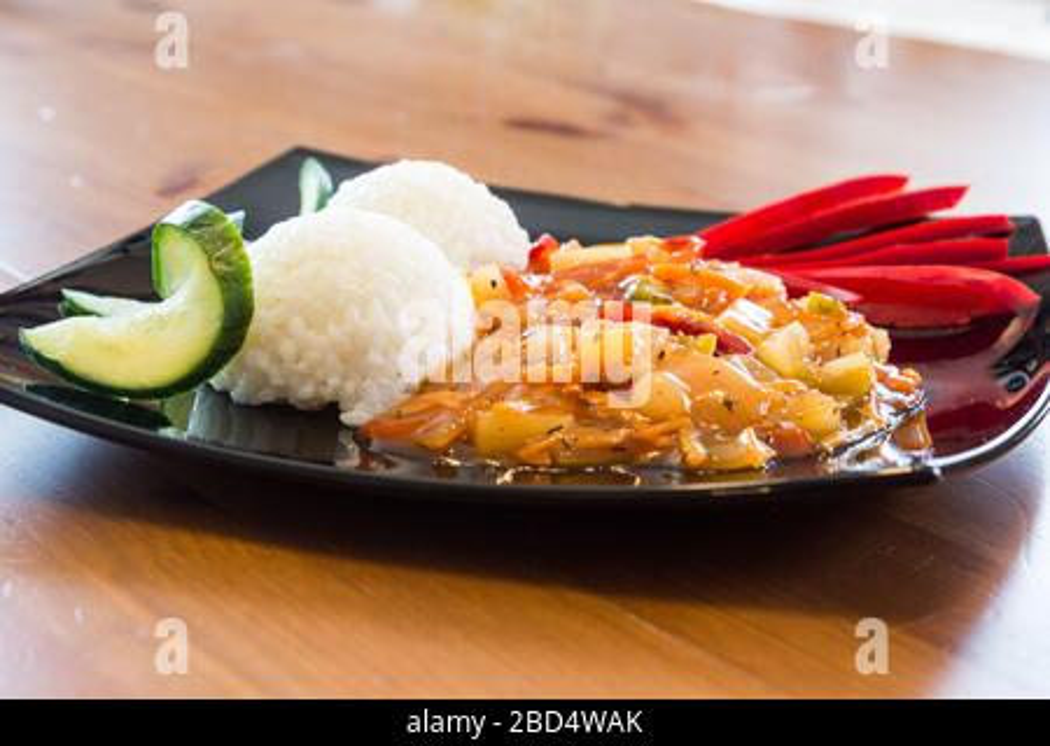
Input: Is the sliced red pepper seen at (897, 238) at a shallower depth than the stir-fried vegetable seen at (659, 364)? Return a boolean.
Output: false
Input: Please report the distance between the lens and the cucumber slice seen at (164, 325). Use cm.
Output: approx. 51.6 cm
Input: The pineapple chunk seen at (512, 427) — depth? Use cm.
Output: approx. 50.0 cm
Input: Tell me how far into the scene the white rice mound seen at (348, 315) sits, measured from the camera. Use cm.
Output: approx. 53.6 cm
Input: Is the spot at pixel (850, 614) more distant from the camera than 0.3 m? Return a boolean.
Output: true
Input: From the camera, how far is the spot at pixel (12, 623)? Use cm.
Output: approx. 47.0 cm
